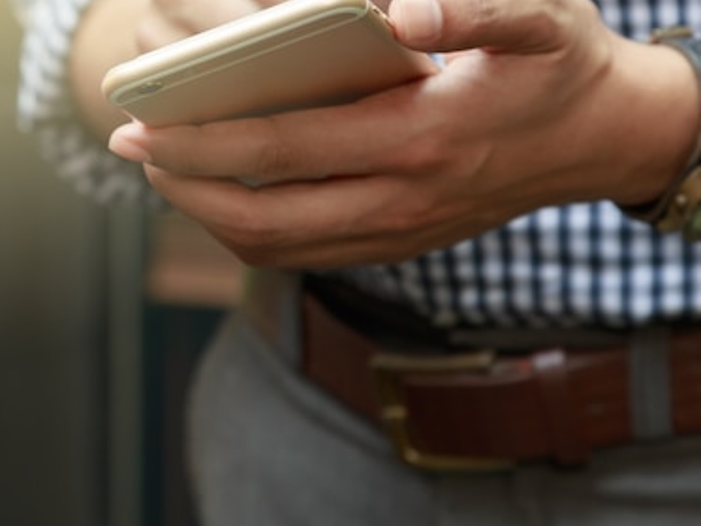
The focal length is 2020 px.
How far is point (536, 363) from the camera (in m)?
0.75
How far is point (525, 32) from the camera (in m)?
0.60
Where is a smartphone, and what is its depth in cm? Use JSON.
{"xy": [267, 62], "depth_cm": 58.3}
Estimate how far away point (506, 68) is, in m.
0.62
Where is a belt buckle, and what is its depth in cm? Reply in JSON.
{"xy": [401, 414], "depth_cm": 77.6}
